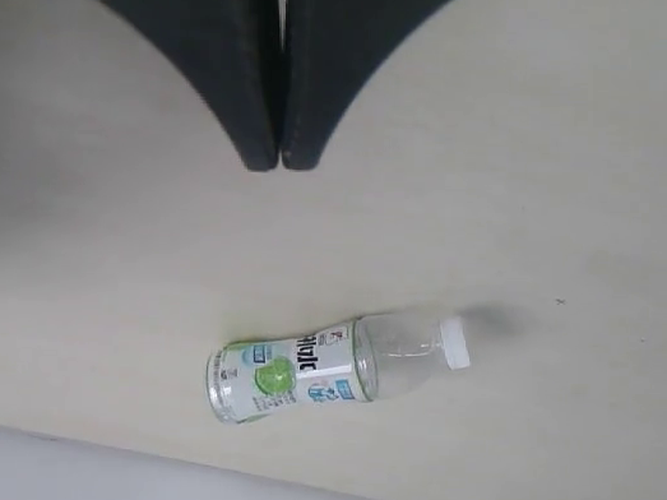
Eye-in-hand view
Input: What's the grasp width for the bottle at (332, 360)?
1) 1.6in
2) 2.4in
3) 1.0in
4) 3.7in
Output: 2) 2.4in
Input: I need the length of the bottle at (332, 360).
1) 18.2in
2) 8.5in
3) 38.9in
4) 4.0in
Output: 2) 8.5in
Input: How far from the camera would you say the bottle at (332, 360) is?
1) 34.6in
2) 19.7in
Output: 2) 19.7in
